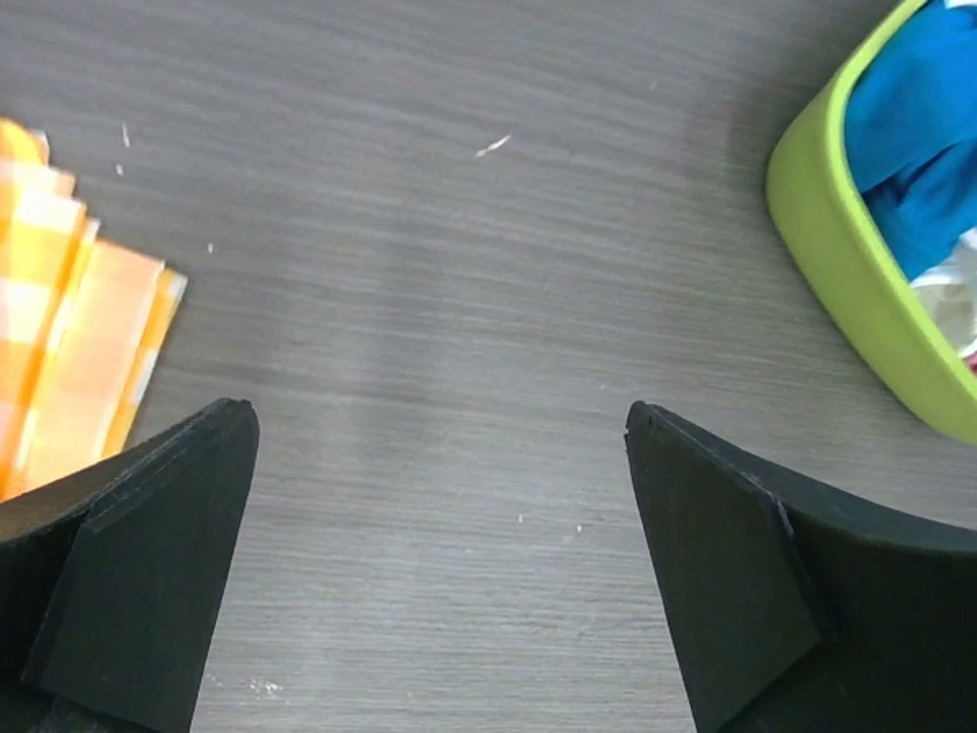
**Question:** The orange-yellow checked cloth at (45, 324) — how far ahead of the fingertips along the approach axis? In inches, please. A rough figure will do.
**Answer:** around 4 in

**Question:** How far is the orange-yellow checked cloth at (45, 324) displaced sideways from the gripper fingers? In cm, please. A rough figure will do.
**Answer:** left: 18 cm

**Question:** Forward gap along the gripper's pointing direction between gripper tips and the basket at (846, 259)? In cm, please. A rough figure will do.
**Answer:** around 17 cm

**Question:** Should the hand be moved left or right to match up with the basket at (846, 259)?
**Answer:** right

